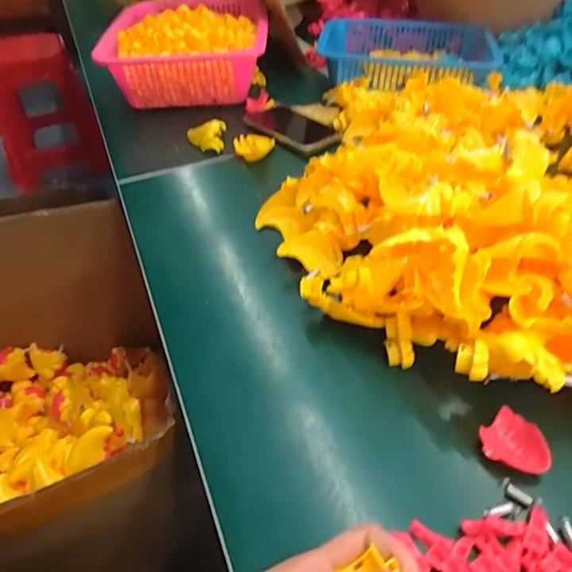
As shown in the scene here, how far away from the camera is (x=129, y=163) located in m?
0.83

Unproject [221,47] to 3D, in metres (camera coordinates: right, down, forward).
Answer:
(-0.098, -0.362, 0.745)

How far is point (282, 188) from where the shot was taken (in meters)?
0.55

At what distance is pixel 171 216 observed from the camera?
2.116ft

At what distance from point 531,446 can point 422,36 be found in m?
0.78

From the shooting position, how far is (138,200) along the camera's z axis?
2.181 feet

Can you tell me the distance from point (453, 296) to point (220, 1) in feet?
2.76

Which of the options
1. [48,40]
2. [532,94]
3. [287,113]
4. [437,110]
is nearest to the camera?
[437,110]

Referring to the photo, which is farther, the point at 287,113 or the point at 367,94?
the point at 287,113

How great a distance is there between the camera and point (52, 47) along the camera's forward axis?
1.62 metres

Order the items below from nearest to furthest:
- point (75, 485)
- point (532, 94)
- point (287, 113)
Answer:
point (75, 485), point (532, 94), point (287, 113)

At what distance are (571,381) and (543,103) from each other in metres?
0.56

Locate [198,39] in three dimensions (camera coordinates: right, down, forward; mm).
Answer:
(-133, -372, 741)

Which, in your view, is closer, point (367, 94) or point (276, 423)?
point (276, 423)

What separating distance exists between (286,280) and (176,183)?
0.25 metres

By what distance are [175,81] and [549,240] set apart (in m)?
0.59

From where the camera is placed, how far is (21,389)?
78.3 centimetres

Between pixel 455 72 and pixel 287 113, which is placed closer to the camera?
pixel 455 72

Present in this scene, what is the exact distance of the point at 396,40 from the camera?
35.01 inches

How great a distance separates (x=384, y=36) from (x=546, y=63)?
0.929 feet

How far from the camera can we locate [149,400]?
2.278 feet

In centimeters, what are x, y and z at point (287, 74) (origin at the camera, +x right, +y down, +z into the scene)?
(0.3, -37.2, 86.2)

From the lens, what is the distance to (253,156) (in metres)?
0.65
